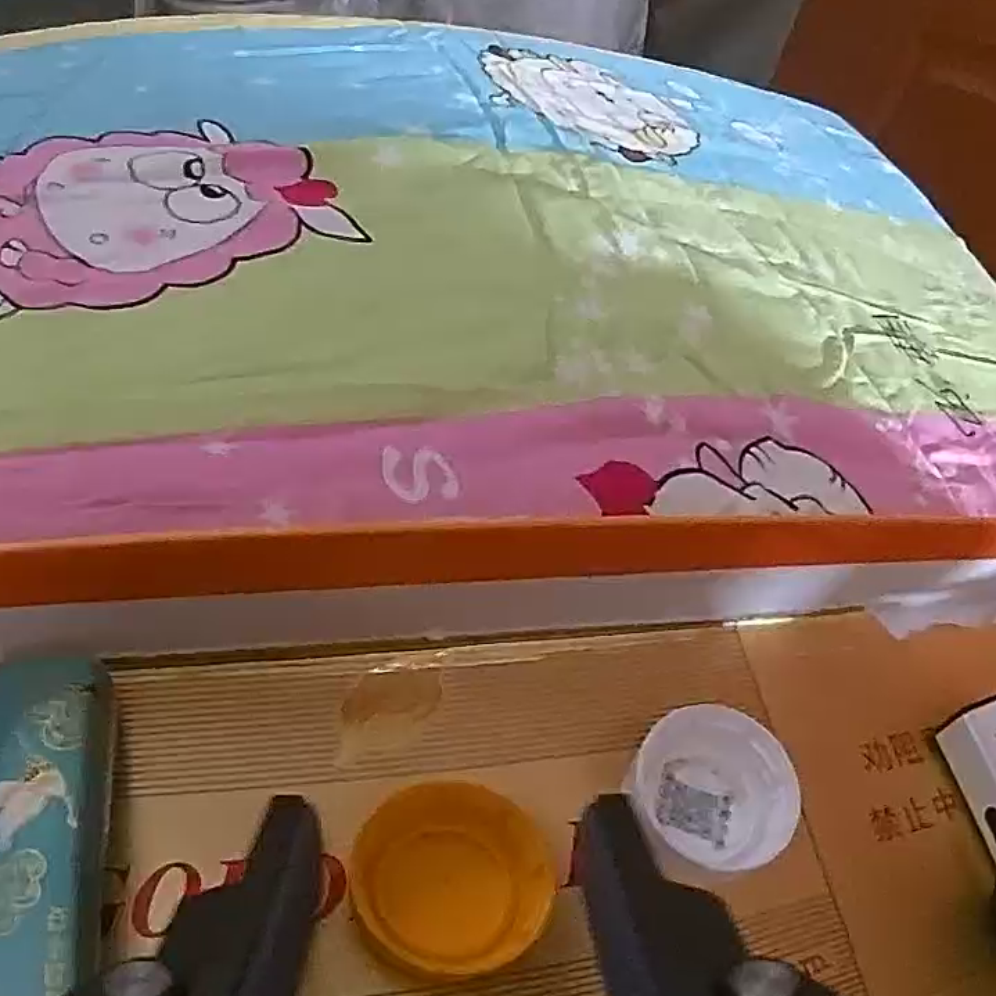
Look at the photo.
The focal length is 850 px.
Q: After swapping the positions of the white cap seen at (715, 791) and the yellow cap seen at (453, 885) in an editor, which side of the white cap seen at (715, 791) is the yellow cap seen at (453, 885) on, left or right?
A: right
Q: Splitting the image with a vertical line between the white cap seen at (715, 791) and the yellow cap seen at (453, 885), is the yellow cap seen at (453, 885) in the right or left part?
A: left
